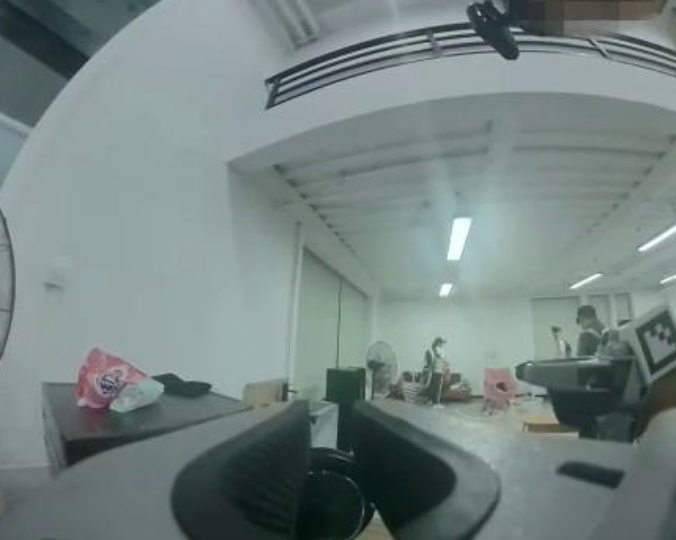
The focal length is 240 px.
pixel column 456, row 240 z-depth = 8 feet
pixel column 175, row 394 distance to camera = 2 feet
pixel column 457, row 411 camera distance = 13 feet
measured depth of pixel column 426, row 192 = 8 feet
